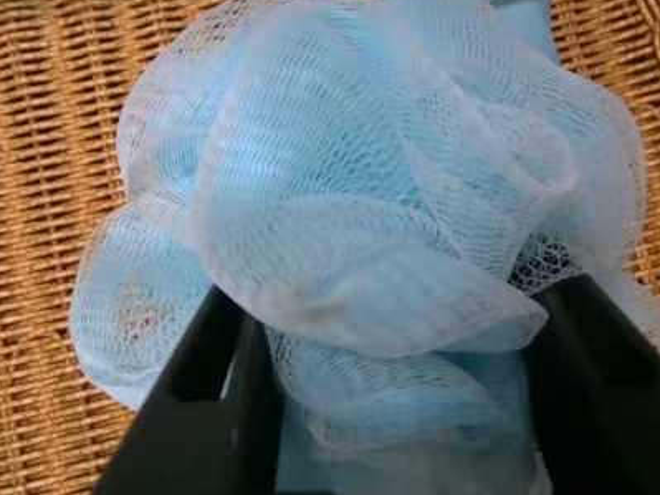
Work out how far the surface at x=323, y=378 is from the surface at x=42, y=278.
~17.1 centimetres
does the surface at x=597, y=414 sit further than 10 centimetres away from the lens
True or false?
false
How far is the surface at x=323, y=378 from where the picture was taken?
~8.5 centimetres
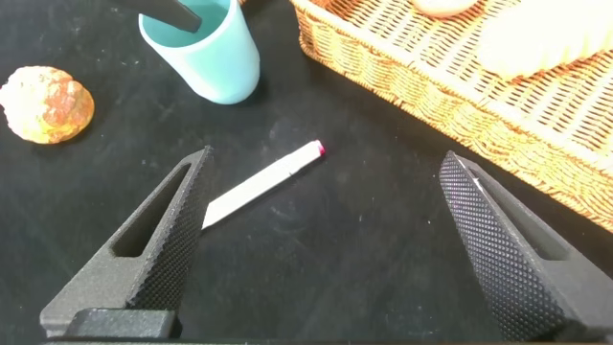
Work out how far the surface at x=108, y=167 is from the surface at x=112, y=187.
~2.4 centimetres
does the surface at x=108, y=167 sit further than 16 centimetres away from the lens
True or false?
true
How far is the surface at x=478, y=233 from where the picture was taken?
~10.0 centimetres
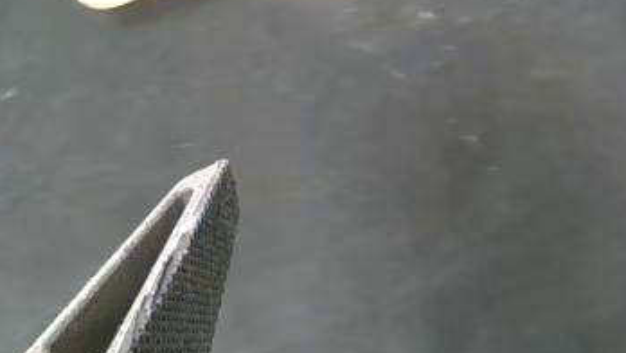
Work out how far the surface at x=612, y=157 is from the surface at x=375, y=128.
~15.9 centimetres
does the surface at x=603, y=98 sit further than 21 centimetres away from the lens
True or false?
true
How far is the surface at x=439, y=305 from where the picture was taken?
~35.1 centimetres
